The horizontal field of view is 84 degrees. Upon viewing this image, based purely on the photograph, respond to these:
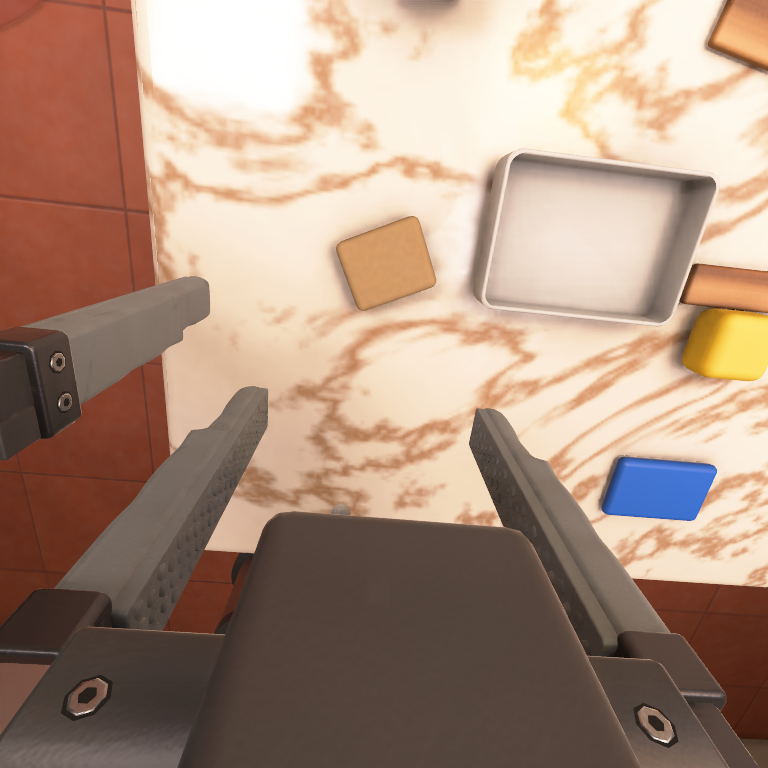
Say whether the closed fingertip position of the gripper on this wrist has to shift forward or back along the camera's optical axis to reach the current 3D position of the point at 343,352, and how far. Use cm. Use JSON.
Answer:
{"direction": "forward", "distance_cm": 16.7}

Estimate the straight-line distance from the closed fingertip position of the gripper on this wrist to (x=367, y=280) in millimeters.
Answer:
152

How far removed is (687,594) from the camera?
1642mm

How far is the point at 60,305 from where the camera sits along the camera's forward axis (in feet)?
3.88

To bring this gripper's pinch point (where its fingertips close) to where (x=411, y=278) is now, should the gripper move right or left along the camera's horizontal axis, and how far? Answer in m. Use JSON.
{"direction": "right", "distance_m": 0.024}

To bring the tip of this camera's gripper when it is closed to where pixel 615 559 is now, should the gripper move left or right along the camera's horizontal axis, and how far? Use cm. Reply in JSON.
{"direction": "right", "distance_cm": 5.6}

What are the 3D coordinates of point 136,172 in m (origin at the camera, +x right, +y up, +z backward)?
(-0.624, 0.534, -1.066)

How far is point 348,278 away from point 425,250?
0.06 meters

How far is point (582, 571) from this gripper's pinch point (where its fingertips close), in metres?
0.10

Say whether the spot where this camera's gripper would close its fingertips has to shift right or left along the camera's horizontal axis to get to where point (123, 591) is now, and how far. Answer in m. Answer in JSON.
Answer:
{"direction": "left", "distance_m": 0.040}

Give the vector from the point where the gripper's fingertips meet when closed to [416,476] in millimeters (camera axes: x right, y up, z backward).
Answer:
(34, -70, -211)

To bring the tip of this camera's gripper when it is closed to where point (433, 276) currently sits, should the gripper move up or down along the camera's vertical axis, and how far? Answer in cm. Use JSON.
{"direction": "up", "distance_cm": 8.8}

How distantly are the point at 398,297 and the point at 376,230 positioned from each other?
0.05m

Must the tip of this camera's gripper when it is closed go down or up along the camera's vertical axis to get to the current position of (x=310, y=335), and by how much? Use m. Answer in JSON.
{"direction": "up", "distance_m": 0.051}

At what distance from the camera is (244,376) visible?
34.1 centimetres

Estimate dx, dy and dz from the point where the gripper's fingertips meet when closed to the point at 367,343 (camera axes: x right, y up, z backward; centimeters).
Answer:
(-0.8, 4.5, -16.5)

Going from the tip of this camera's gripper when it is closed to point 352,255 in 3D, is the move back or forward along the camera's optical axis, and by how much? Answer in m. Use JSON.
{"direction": "forward", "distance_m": 0.119}

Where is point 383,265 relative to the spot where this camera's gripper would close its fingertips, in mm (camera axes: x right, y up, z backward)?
(5, 94, -122)

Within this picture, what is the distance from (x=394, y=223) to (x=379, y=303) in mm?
54

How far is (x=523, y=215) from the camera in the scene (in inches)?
11.74
